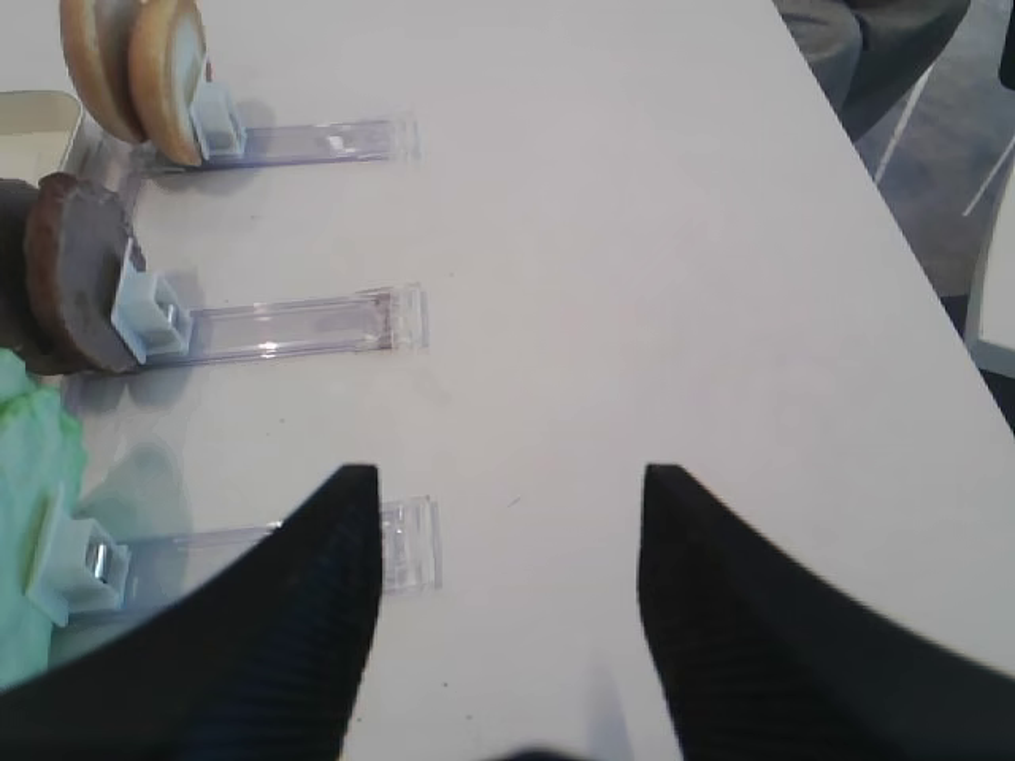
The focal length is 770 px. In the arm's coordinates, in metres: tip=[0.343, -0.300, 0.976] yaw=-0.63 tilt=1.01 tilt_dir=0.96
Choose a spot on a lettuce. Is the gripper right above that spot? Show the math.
Lettuce: at (32, 508)
Spot straight below the gripper: (519, 753)
Offset right in the image ≈ -0.175 m
Offset up in the image ≈ 0.070 m
Image right, in the arm's axes = (cos(yaw), sin(yaw)) = (cos(-0.63), sin(-0.63)) = (0.808, -0.589)
Image up, in the arm's axes = (-sin(yaw), cos(yaw)) = (0.589, 0.808)
Move = offset right × image right + offset up × image up = -0.175 × (0.808, -0.589) + 0.070 × (0.589, 0.808) = (-0.100, 0.160) m
New position = tip + move = (0.343, -0.300) + (-0.100, 0.160) = (0.243, -0.140) m
Length of the move = √((-0.100)² + 0.160²) = 0.189 m
Lined up (within 0.02 m)? 0.189 ≥ 0.02, so no
